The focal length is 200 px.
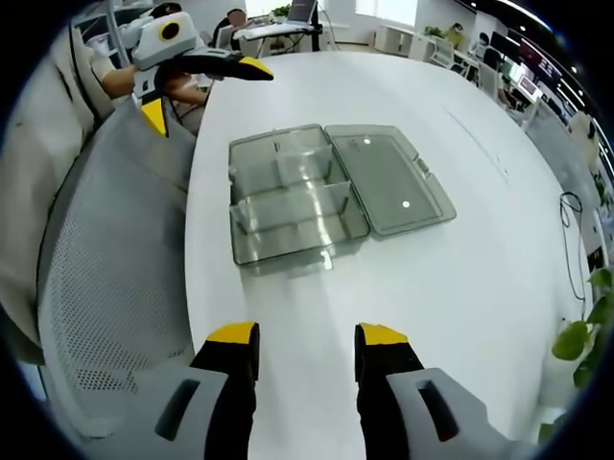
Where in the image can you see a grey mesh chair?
(106, 267)

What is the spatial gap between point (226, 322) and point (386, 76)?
2.236 ft

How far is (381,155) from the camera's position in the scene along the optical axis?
0.232 metres

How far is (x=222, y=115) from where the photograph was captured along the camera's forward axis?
0.337 meters

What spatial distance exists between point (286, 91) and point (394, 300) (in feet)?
1.463

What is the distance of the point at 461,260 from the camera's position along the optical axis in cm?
19.4

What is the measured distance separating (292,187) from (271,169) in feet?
0.128

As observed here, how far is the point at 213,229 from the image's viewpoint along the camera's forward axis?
0.222 meters

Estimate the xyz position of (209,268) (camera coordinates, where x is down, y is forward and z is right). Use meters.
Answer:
(0.038, 0.201, -0.107)

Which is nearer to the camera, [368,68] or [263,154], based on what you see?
[263,154]

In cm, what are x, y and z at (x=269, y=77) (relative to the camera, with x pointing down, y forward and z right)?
(-17.4, 17.2, -4.3)

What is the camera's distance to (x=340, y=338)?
168 mm

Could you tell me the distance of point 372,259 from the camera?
0.201 meters

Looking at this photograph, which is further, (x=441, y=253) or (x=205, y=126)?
(x=205, y=126)

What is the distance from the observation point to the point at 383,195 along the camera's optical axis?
0.204 metres

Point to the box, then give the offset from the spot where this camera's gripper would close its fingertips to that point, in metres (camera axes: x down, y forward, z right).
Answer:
(287, 201), offset (-0.092, 0.061, -0.023)

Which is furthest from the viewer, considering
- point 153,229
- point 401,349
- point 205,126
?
point 205,126

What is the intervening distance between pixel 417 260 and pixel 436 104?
447 millimetres

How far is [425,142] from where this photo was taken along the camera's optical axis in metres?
0.285
